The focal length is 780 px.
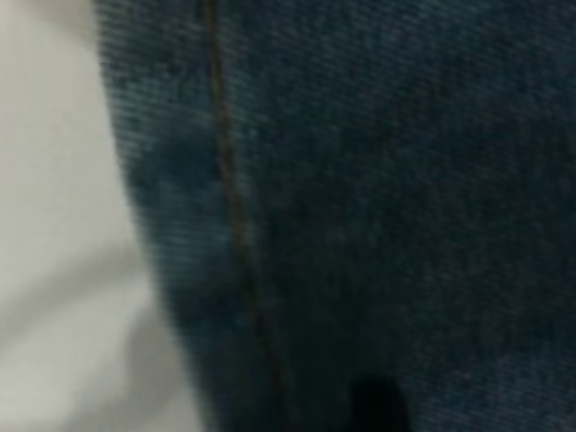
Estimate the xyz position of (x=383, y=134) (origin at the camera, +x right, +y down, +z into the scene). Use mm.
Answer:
(15, -13, 127)

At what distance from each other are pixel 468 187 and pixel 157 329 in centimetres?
5.7

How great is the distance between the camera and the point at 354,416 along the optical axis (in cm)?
11.1

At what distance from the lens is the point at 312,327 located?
0.423ft

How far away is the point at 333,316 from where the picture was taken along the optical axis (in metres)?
0.13

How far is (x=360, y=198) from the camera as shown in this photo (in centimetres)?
12.8

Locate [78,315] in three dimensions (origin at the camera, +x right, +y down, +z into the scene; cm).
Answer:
(-3.4, 1.6, 12.9)

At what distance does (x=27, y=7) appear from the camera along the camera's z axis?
121mm

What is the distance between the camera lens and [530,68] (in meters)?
0.13

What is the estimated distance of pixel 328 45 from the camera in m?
0.12

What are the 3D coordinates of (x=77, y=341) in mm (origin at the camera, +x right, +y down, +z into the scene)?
(-35, 21, 129)

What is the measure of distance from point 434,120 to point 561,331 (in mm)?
43

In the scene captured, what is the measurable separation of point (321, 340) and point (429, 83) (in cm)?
4.5

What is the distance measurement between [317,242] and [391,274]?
0.54 inches

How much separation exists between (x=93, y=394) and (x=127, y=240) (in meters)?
0.03

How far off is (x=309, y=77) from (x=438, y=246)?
1.38 inches

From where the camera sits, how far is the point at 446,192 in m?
0.13

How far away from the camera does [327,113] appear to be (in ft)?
0.41
